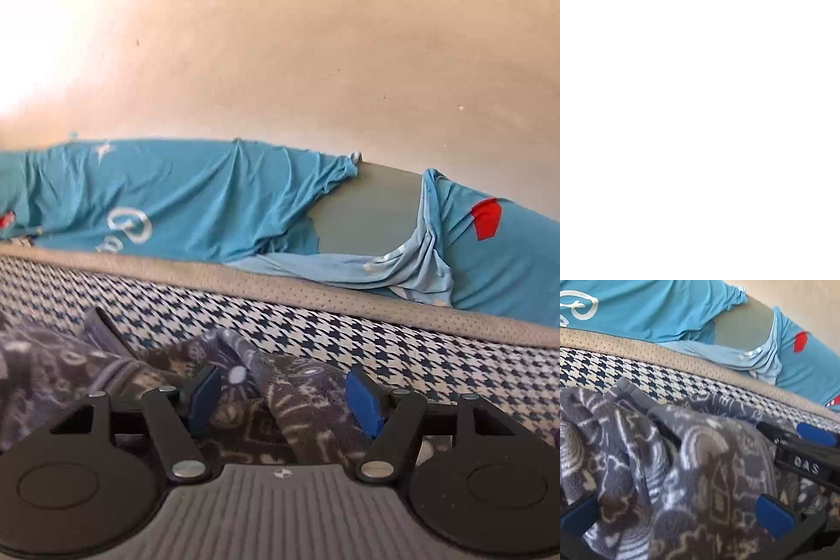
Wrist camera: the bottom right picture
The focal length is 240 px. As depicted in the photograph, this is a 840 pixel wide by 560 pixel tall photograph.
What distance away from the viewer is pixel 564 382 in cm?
26.3

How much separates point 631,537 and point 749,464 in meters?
0.088

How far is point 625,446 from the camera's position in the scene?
0.450 ft

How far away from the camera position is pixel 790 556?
6.5 cm

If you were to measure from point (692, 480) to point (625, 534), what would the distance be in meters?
0.065

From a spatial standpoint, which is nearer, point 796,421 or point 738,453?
point 738,453

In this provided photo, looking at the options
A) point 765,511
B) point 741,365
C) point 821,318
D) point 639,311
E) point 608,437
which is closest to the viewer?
point 765,511

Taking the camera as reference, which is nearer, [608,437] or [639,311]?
[608,437]

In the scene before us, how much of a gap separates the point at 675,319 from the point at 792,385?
1.096 feet

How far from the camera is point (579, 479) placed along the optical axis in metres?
0.130

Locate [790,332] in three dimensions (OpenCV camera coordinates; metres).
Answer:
(0.205, -0.199, 0.498)

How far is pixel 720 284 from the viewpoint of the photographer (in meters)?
0.403

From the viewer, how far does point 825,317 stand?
0.592m

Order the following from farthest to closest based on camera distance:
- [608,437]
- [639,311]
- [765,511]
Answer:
[639,311] → [608,437] → [765,511]

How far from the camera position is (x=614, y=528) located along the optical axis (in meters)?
0.131

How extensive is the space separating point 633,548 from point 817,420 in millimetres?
567

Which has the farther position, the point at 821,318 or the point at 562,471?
the point at 821,318

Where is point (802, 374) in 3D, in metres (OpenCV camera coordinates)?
(0.257, -0.116, 0.569)

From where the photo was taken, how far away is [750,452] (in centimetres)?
15.8

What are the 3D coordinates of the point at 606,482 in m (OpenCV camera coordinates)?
(-0.055, 0.037, 0.133)

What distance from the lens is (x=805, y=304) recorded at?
54.9cm

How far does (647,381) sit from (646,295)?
5.93 inches

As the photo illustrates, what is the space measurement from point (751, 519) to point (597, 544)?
0.098 meters
